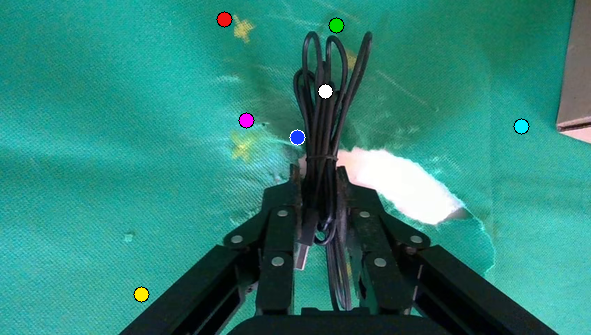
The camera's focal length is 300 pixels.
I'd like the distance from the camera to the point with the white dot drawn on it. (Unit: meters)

0.16

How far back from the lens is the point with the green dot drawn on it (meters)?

0.18

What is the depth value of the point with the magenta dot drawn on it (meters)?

0.16

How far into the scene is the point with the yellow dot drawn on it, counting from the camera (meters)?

0.16

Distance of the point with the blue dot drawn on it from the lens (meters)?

0.17

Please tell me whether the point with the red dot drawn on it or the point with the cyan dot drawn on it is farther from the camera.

point with the cyan dot drawn on it

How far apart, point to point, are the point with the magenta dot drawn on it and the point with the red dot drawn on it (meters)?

0.06

